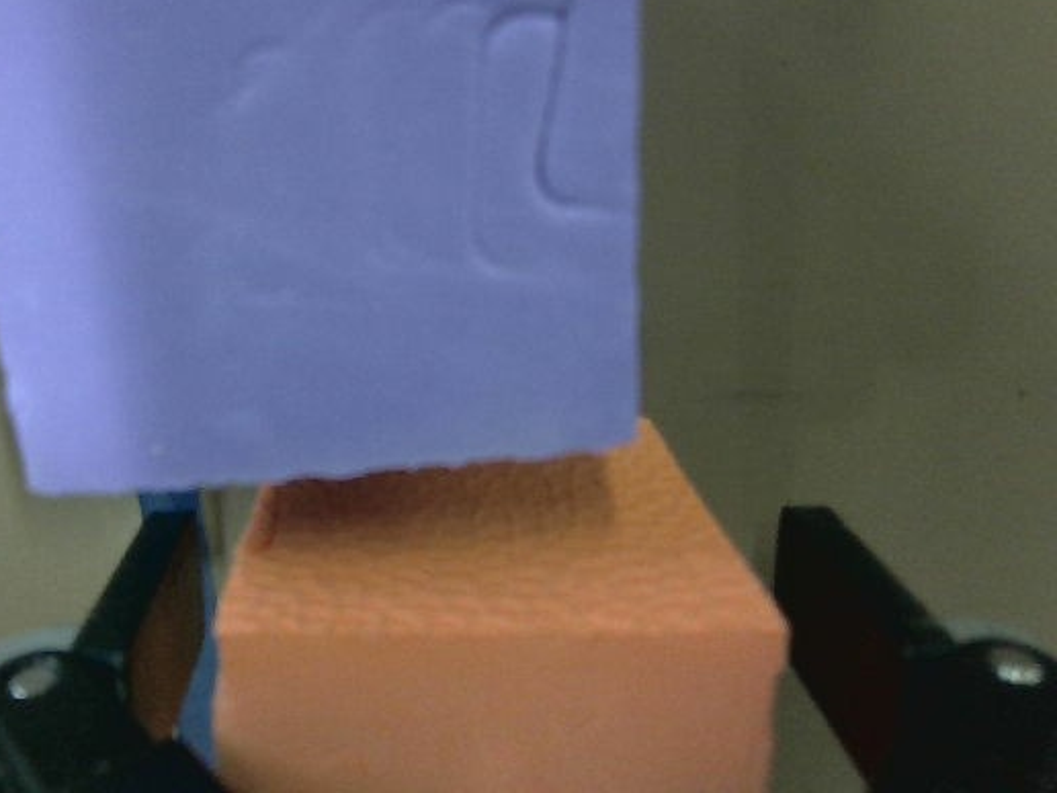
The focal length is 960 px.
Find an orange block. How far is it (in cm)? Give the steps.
Pixel: (494, 628)
Opposite edges: (220, 606), (775, 606)
Size in pixels = 775 − 220 = 555 px
Real size ≈ 5.7 cm
Distance from the camera = focal length × real size / size in pixels = 960 × 5.7 / 555 = 9.9 cm
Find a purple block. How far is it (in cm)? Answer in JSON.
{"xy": [300, 138], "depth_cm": 8.2}
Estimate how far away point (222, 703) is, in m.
0.10
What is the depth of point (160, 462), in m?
0.09
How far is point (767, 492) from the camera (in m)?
0.16
